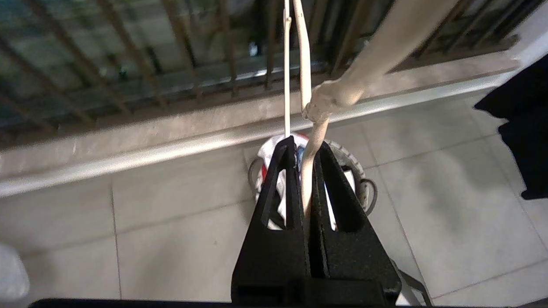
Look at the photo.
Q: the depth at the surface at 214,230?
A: 1208 millimetres.
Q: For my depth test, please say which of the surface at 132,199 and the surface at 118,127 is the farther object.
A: The surface at 132,199.
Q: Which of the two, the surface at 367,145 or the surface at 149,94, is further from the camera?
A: The surface at 367,145.
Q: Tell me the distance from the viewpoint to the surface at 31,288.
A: 1092 millimetres.
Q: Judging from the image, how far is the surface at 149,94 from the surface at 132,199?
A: 494 millimetres.
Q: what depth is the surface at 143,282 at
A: 1127 millimetres.
